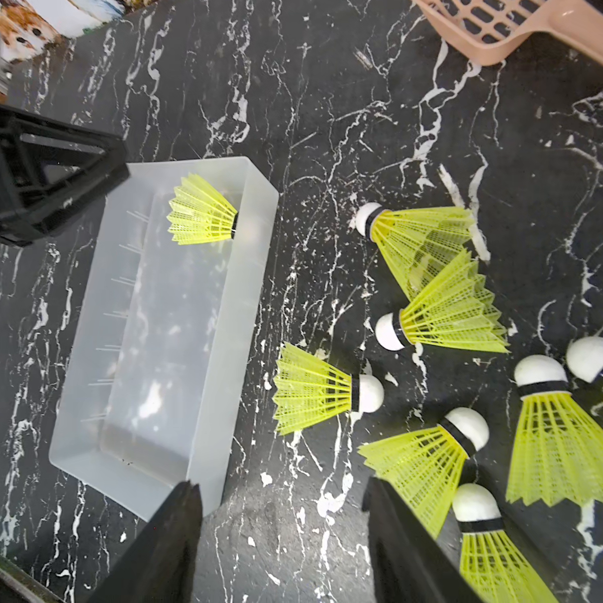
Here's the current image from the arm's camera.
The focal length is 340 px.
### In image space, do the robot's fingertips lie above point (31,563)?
Yes

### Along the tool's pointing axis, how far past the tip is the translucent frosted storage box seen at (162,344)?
246 millimeters

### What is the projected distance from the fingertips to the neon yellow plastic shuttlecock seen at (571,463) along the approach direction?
61 millimeters

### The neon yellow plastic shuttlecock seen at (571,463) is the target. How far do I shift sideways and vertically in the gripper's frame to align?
Right 148 millimeters, down 58 millimeters

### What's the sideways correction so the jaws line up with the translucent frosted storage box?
Left 134 millimeters

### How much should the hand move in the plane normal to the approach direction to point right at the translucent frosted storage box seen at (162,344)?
Left 134 millimeters, down 110 millimeters

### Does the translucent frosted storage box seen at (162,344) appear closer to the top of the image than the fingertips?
Yes

